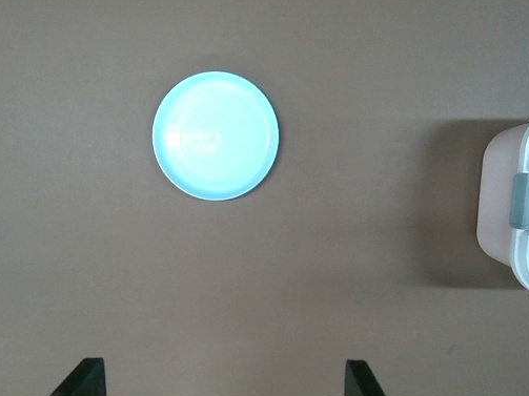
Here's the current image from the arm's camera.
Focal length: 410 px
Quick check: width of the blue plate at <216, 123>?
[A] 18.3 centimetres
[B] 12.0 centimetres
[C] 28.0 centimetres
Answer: [A] 18.3 centimetres
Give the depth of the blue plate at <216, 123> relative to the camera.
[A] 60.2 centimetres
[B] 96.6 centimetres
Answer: [A] 60.2 centimetres
